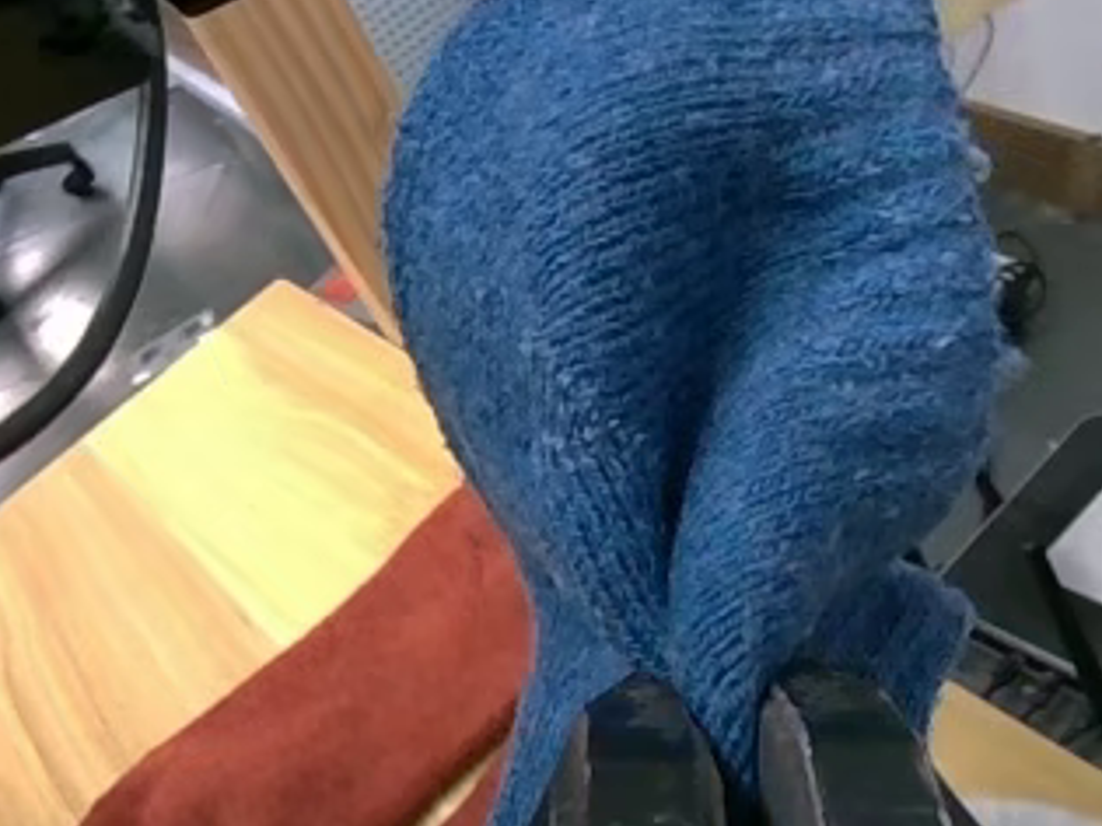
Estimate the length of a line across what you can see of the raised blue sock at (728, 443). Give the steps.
True span ≈ 4.2 cm
Edge pixels: (460, 461), (987, 427)
Span in the image = √((987 − 460)² + (461 − 427)²) = 528 px
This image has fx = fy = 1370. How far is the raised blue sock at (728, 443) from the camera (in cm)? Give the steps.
Distance = focal length × true span ÷ span in the image = 1370 × 4.2 ÷ 528 = 10.9 cm
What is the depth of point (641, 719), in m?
0.086
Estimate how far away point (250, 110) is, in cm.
44.1
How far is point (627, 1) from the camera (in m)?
0.108
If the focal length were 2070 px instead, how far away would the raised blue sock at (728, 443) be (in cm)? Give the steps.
Distance = focal length × true span ÷ span in the image = 2070 × 4.2 ÷ 528 = 16.5 cm
